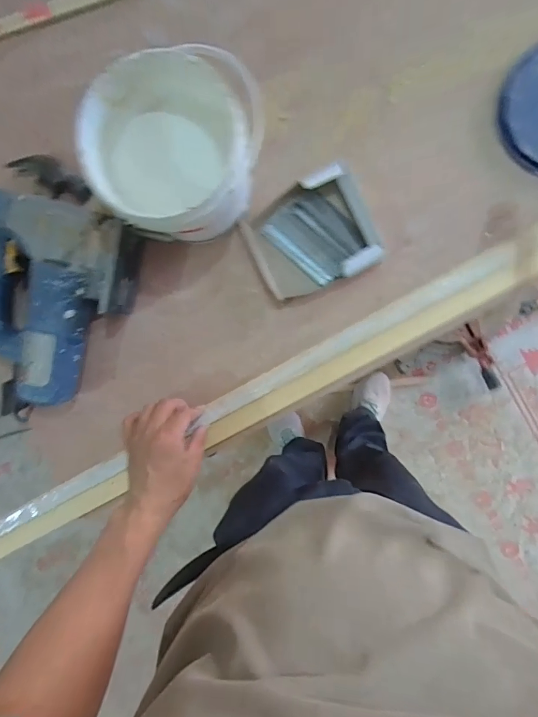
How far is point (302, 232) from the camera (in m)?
0.484
